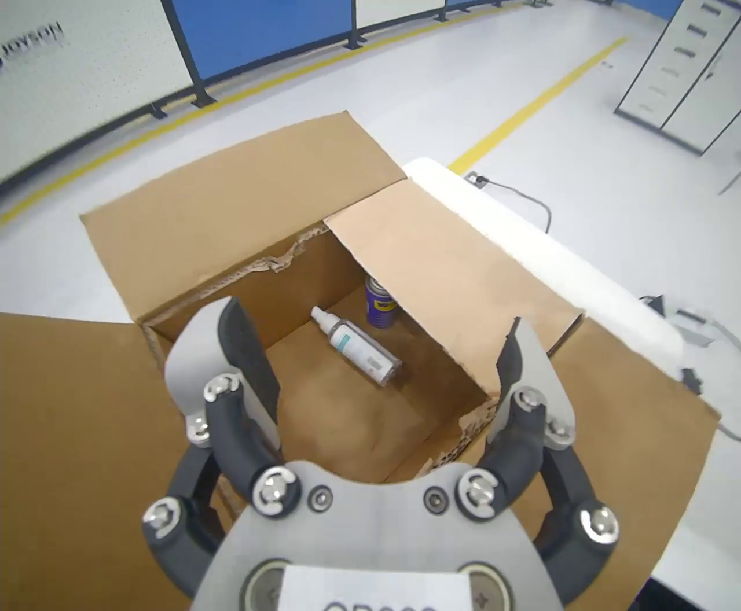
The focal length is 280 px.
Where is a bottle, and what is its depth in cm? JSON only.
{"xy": [355, 346], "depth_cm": 33.9}
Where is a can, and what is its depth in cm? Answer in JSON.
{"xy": [380, 304], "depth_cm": 32.5}
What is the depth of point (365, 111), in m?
1.88
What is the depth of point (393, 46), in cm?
246.6
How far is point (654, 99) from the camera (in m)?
1.85
